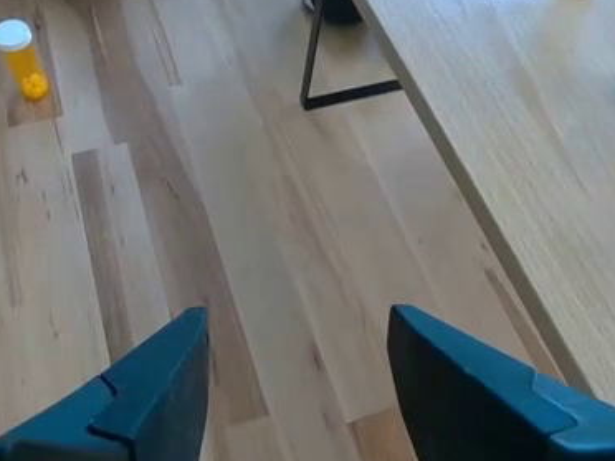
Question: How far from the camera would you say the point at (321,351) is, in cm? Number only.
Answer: 35.4

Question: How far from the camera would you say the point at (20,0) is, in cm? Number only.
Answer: 46.8

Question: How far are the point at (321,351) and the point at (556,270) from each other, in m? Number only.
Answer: 0.164

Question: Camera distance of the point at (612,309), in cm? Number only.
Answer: 23.0

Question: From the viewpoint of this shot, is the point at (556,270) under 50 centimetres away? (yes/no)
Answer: yes

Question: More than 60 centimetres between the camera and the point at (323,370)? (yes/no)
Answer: no

